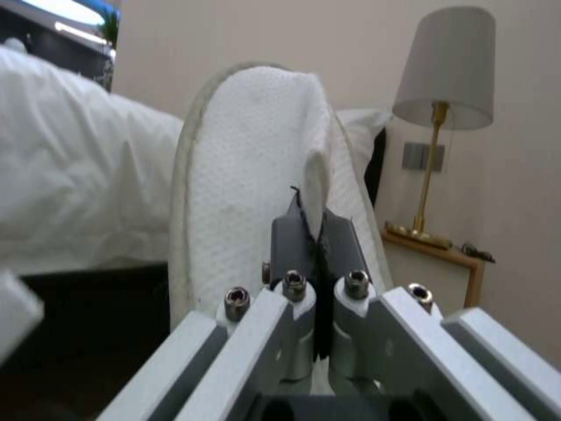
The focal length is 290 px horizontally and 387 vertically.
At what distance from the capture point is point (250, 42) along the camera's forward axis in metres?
2.048

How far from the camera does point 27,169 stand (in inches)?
15.32

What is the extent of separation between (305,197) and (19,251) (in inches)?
18.30

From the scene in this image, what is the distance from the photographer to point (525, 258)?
1045 millimetres

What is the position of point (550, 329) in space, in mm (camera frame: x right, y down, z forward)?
(943, 315, 985)

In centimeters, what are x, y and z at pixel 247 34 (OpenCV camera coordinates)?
(-24.6, -96.4, 207.1)

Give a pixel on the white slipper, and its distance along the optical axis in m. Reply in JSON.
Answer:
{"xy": [251, 175], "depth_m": 0.160}

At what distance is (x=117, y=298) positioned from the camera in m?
0.551

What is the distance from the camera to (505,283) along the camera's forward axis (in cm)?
107.4

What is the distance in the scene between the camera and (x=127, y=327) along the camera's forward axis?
601 millimetres

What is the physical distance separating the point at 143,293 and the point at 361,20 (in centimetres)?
149.6

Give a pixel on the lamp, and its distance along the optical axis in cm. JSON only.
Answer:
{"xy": [445, 76], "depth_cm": 89.8}

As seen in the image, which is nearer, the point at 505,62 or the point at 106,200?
the point at 106,200

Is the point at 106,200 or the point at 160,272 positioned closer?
the point at 106,200

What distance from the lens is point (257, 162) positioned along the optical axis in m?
0.164

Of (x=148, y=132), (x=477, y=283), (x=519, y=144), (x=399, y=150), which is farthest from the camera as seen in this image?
(x=399, y=150)

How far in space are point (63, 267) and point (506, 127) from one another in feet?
4.751

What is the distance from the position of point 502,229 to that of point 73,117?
1.366 meters

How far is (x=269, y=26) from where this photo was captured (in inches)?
76.53
